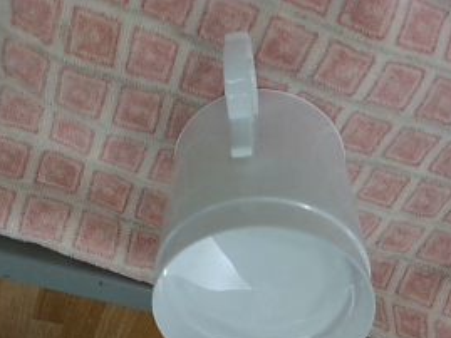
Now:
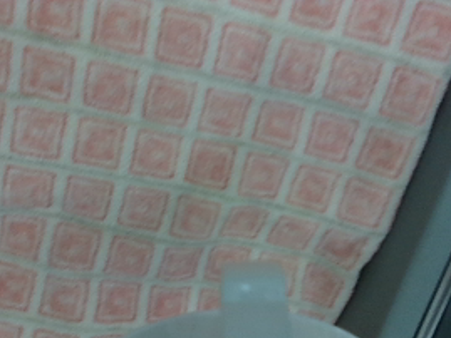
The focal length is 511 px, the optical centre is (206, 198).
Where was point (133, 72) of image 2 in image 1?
out of view
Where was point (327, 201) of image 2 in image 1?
out of view
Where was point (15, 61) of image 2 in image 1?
out of view
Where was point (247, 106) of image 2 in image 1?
out of view
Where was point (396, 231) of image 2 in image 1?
out of view
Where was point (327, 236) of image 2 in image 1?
out of view
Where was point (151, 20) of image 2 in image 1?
out of view
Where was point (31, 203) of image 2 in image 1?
out of view
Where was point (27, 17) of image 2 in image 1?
out of view
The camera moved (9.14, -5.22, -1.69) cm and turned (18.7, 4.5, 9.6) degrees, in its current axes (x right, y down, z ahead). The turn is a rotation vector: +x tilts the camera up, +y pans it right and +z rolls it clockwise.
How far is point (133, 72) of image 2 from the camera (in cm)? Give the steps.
In image 1: out of view, so can't triangulate
Estimated depth ~ 18.7 cm
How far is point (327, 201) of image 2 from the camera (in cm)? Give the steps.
In image 1: out of view, so can't triangulate
Estimated depth ~ 21.1 cm
